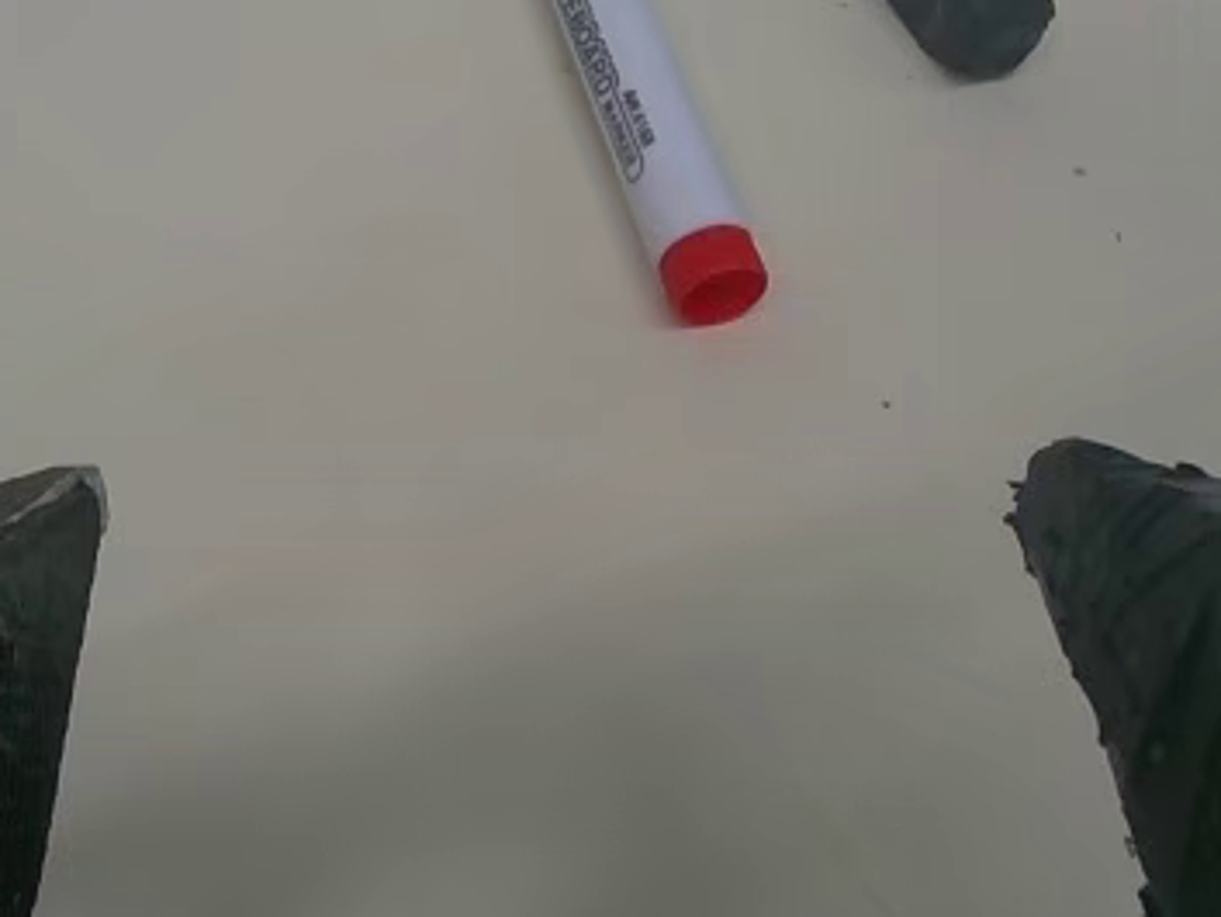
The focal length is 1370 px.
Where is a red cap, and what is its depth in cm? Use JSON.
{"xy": [710, 275], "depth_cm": 17.9}
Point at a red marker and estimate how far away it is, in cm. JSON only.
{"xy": [679, 192], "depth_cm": 18.6}
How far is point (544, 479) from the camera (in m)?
0.173
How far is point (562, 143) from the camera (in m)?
0.206
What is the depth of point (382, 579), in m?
0.160
